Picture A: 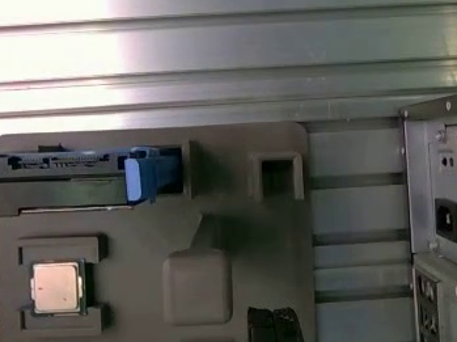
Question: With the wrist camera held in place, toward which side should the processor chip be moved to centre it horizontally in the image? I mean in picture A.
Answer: right

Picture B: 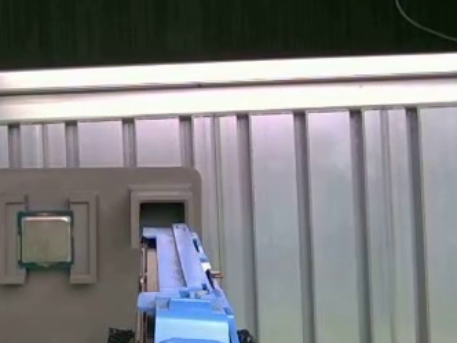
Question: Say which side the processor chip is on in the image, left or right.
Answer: left

